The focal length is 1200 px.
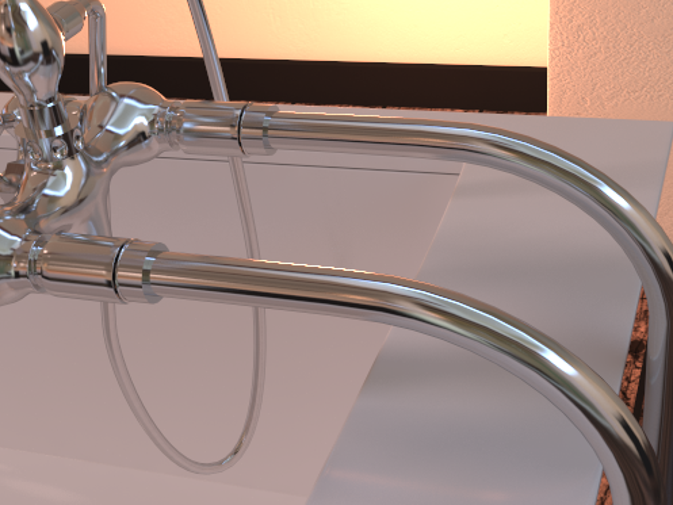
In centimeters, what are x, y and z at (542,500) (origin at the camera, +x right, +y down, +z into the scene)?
(10, 13, 61)

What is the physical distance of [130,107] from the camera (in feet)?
2.21

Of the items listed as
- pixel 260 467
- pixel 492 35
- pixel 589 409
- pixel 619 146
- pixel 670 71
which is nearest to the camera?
pixel 589 409

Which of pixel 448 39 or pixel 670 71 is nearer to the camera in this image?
pixel 670 71

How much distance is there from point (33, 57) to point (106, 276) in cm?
12

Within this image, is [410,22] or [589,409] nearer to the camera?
[589,409]

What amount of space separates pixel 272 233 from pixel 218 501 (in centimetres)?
30

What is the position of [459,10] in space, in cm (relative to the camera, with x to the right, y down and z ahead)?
(25, -50, 251)

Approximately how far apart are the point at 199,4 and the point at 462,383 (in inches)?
11.6

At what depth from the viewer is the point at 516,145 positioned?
2.05 feet

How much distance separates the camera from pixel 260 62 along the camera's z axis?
2.70 metres

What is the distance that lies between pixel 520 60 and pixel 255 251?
1732mm

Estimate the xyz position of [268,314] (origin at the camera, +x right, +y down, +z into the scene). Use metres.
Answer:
(-0.06, 0.06, 1.09)

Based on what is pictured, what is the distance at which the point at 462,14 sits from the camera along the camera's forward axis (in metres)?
2.52

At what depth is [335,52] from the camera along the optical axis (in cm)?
265

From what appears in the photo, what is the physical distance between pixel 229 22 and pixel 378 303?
2262mm

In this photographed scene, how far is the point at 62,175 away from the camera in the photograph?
2.01ft

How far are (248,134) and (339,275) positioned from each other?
0.17m

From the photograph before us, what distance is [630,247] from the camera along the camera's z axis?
0.64 meters

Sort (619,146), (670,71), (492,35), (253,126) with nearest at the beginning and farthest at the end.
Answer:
1. (253,126)
2. (619,146)
3. (670,71)
4. (492,35)

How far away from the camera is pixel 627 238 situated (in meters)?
0.63

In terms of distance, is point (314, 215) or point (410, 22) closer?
point (314, 215)

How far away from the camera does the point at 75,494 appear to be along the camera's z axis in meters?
1.20
